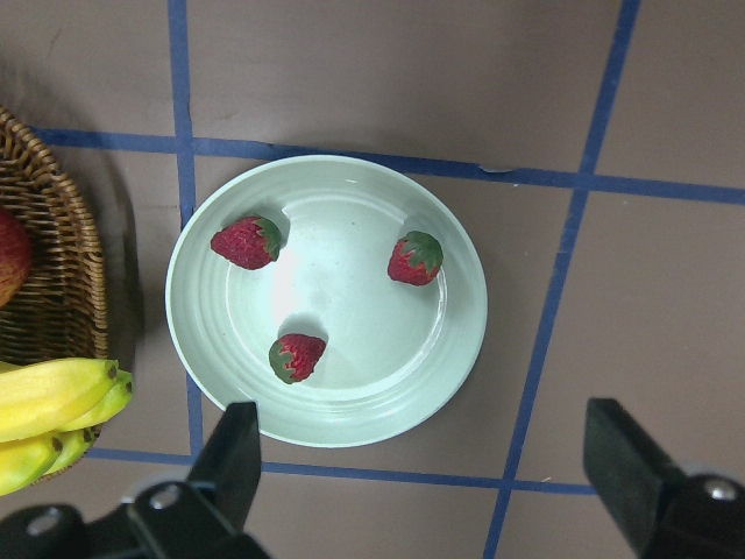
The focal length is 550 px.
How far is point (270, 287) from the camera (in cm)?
34.8
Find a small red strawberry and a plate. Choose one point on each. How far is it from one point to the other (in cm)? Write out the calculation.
Small red strawberry: pixel (414, 262), depth ≈ 31.4 cm
Plate: pixel (404, 342), depth ≈ 36.3 cm
Offset in the image plane ≈ 5.2 cm
Depth offset = 36.3 - 31.4 = 4.9 cm
Distance = √(offset in the image plane² + depth offset²) = √(5.2² + 4.9²) = 7.1 cm
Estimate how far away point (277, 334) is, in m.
0.362
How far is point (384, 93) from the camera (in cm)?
30.8
